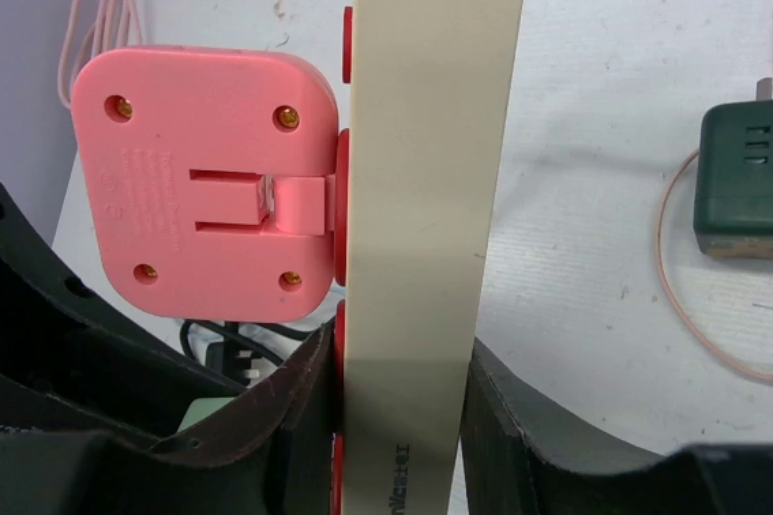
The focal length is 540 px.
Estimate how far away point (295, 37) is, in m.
0.45
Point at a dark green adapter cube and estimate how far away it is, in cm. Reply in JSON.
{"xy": [764, 185], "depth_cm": 20.9}
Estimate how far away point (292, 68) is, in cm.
11.1
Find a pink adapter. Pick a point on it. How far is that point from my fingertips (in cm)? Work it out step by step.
Where the fingertips would meet: at (401, 347), depth ≈ 14.9 cm
Pink adapter: at (211, 147), depth ≈ 11.7 cm
Ahead = object depth − fingertip depth = 11.7 − 14.9 = -3.2 cm
Right of the fingertips ≈ -4.1 cm
Down from the fingertips ≈ -4.8 cm
Straight-line distance = √(ahead² + right² + down²) = √((-3.2)² + (-4.1)² + (-4.8)²) = 7.1 cm
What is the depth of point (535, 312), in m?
0.31
